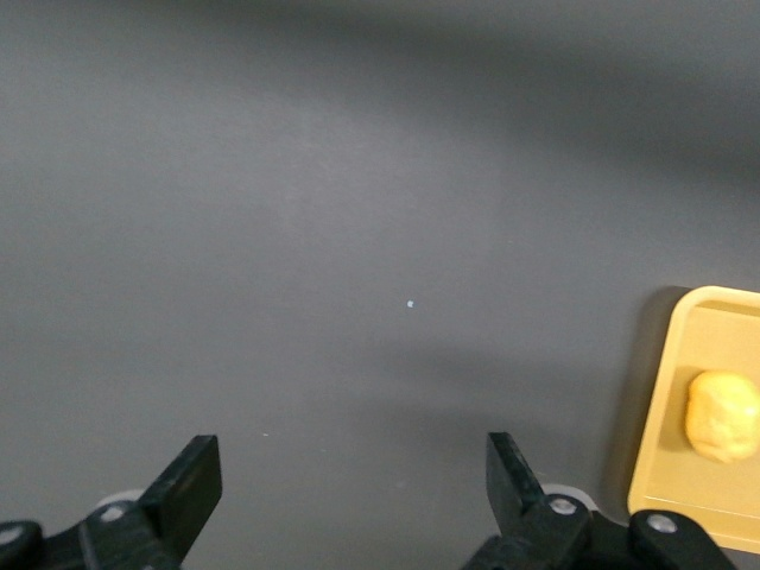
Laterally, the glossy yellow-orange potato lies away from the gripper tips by 339 millimetres right.
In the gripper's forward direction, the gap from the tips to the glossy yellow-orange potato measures 271 millimetres.
